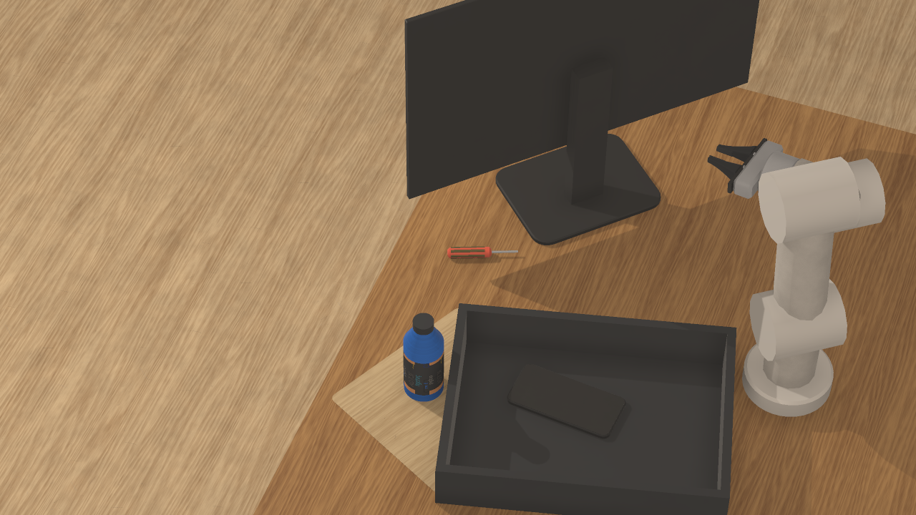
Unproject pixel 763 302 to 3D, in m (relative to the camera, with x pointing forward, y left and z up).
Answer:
(3.247, -0.422, -0.063)

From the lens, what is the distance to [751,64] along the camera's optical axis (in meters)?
4.951

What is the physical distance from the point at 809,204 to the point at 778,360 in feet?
1.014

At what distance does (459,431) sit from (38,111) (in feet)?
6.017

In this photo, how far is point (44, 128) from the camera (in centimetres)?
481.3

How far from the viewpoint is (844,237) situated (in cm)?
357.7

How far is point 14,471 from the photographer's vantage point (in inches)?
167.18

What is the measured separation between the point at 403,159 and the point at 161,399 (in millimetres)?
758

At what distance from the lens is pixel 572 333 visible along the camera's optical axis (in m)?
3.392

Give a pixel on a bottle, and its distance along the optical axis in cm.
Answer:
(423,360), 329.2 cm

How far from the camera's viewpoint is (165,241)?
461.3 centimetres

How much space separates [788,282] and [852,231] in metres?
0.426

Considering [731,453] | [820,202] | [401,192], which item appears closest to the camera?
[820,202]

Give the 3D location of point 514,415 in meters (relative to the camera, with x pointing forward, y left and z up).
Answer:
(3.345, -0.081, -0.226)

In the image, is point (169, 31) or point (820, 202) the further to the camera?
point (169, 31)

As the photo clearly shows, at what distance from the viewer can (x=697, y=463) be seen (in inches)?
129.61

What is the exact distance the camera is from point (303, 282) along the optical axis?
4.546 metres

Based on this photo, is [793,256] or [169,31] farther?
[169,31]
